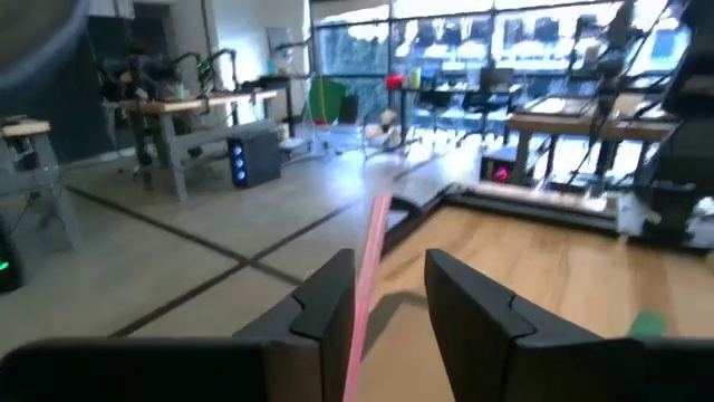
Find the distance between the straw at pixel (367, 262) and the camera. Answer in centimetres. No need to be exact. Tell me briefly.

Maybe 15 centimetres.

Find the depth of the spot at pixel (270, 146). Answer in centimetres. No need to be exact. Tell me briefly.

About 373 centimetres from the camera.

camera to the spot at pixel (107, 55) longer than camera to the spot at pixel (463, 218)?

yes

